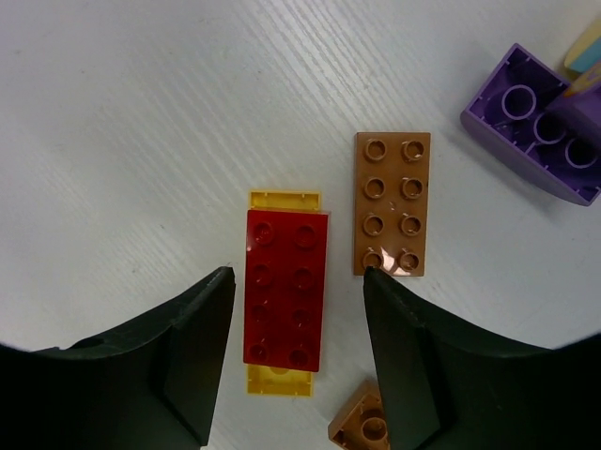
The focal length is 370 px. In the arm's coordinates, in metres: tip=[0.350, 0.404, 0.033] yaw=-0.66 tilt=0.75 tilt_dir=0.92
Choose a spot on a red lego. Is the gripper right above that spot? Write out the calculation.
Red lego: at (286, 243)
Going straight down, the gripper lands at: (297, 275)
Gap right in the image: about -0.004 m
Gap up in the image: about 0.013 m
Image right, in the arm's axes = (cos(yaw), sin(yaw)) = (cos(-0.66), sin(-0.66)) = (0.790, -0.613)
Image up, in the arm's axes = (-sin(yaw), cos(yaw)) = (0.613, 0.790)
Move = gap right * image right + gap up * image up = -0.004 * (0.790, -0.613) + 0.013 * (0.613, 0.790) = (0.005, 0.013) m
Goal = tip + move = (0.350, 0.404) + (0.005, 0.013) = (0.355, 0.417) m
Distance to move = sqrt(0.005^2 + 0.013^2) = 0.014 m
Lined up (within 0.02 m)? 0.014 < 0.02, so yes
